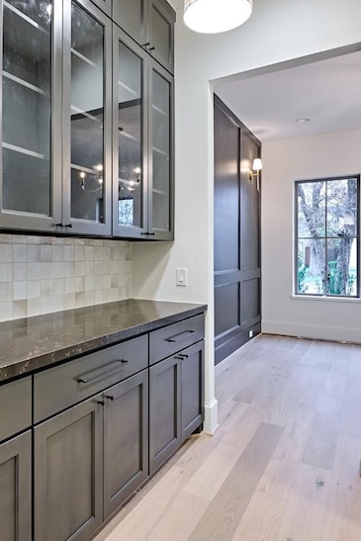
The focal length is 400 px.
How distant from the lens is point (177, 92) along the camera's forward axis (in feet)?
9.66

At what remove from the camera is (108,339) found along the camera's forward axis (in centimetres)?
172

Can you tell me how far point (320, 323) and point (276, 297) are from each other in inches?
27.7

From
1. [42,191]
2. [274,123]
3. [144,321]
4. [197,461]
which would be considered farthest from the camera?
[274,123]

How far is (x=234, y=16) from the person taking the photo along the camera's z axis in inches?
66.2

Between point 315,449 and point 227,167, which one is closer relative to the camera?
point 315,449

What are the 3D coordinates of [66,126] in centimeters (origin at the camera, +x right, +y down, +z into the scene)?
(-54, -68, 184)

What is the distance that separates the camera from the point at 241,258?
5467mm

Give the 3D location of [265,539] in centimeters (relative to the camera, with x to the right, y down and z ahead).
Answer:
(36, 120, 191)

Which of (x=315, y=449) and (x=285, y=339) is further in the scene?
(x=285, y=339)

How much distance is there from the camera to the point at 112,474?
1820mm

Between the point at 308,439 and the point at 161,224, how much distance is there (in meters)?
1.76

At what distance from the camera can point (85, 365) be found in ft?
5.23

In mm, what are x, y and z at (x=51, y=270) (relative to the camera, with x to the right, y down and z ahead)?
(-761, -1, 2297)

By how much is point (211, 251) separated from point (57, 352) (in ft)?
5.55

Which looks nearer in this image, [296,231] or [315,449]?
[315,449]

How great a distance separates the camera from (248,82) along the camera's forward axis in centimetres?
410

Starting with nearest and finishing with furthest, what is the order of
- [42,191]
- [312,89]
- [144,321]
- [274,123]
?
[42,191], [144,321], [312,89], [274,123]

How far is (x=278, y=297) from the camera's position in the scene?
20.9 feet

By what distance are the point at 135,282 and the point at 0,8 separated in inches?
80.1

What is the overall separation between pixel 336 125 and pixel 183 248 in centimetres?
383

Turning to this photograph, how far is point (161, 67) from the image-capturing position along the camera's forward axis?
2737 millimetres

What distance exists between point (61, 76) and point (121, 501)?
2.01 meters
